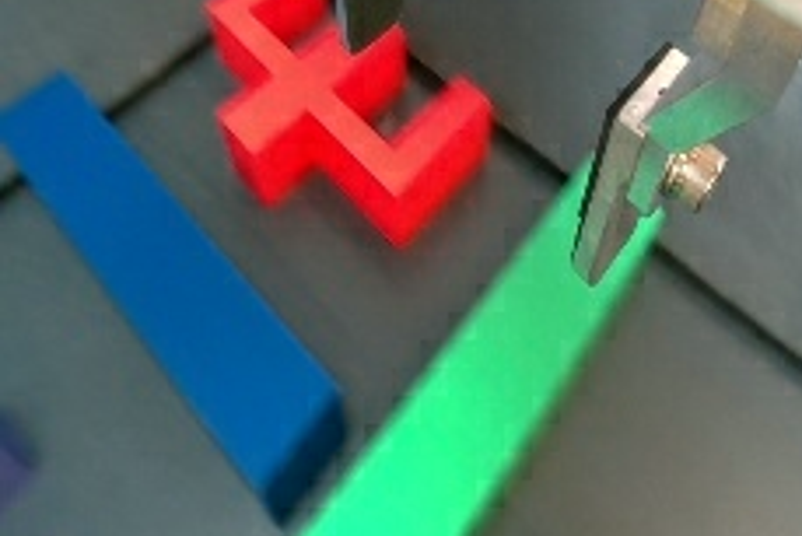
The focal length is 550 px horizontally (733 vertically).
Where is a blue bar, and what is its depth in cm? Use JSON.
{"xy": [271, 411], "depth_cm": 19.1}
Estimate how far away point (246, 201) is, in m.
0.282
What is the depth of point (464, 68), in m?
0.320
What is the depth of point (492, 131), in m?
0.309
